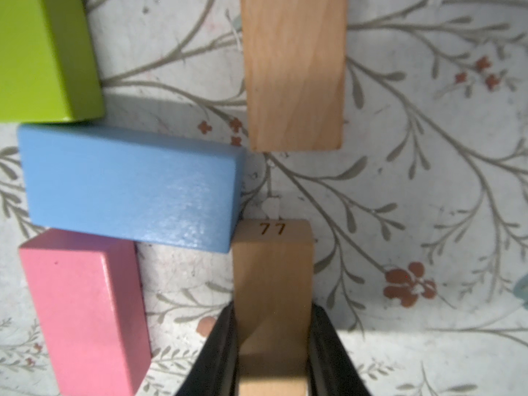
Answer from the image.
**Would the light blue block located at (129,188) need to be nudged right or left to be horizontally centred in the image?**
Right

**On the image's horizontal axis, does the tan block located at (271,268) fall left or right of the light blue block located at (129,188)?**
Right

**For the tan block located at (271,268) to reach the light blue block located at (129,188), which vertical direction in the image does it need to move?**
Up

